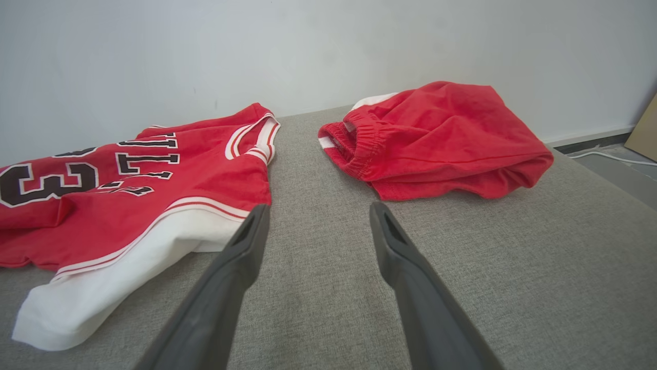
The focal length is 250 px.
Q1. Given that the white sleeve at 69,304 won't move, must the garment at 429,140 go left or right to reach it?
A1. Left.

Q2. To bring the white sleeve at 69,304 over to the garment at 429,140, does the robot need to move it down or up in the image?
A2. Up.

